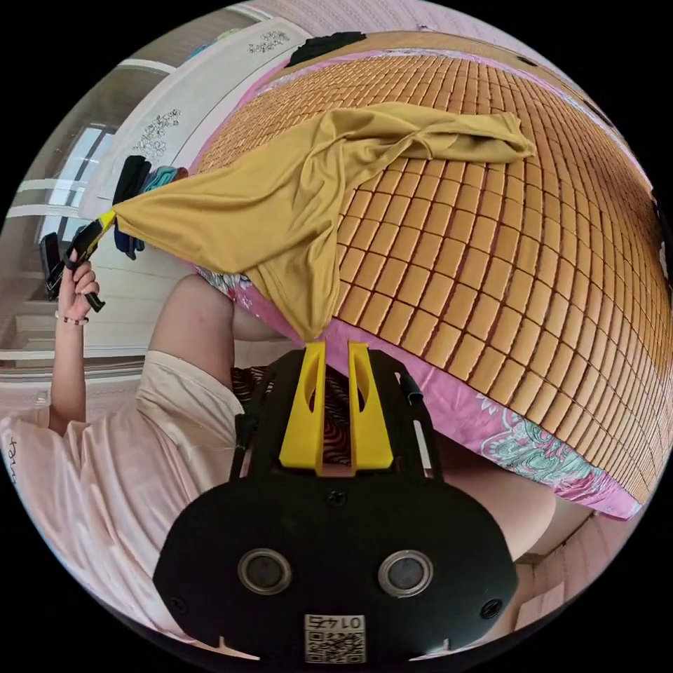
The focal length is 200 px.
| distance camera to point <290, 371> | 0.09 m |
| point <417, 311> / point <459, 348> distance | 0.05 m |
| farther one between point <459, 348> and point <186, 349> | point <186, 349> |
| farther item, point <294, 284> vs point <219, 478> | point <294, 284> |
| estimated depth of point <450, 493> | 0.04 m |
| point <417, 311> distance from lens | 0.18 m |
